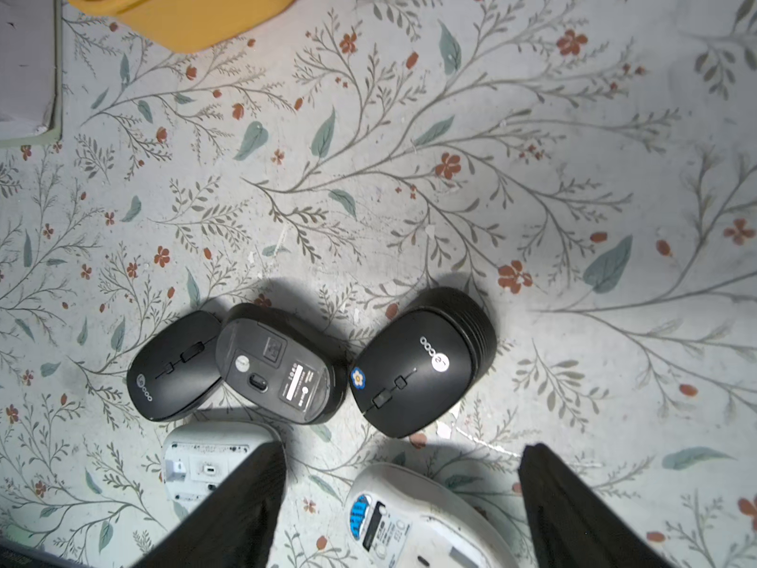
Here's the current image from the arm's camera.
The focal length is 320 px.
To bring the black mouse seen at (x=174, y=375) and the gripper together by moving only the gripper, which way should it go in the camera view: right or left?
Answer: left
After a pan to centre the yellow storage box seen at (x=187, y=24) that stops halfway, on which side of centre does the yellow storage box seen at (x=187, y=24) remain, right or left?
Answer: left
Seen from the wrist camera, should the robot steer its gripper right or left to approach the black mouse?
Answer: left
